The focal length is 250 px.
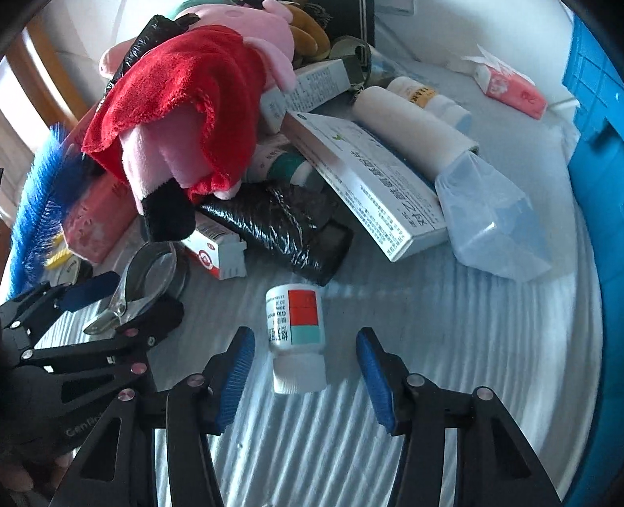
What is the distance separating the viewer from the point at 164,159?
8.5cm

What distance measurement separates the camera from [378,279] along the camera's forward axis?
130 mm

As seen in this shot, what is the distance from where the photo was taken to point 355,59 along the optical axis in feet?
0.616

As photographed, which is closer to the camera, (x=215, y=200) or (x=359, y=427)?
(x=359, y=427)

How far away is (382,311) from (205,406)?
0.095 metres

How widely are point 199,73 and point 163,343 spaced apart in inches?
5.76

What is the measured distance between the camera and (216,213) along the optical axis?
132mm

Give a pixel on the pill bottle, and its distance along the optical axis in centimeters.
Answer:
(297, 334), 10.0 centimeters

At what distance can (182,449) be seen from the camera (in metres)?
0.042

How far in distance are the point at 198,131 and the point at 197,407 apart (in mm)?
103

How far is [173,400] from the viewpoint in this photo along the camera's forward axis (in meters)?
0.059

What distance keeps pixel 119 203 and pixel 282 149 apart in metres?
0.144

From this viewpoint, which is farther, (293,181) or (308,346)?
(293,181)

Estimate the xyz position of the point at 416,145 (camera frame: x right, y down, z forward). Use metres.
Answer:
(0.069, -0.073, 0.141)

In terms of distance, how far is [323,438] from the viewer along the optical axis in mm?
94

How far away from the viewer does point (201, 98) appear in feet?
0.243

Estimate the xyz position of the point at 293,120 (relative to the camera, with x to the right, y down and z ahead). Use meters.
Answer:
(-0.011, -0.081, 0.133)

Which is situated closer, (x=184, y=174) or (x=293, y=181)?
(x=184, y=174)
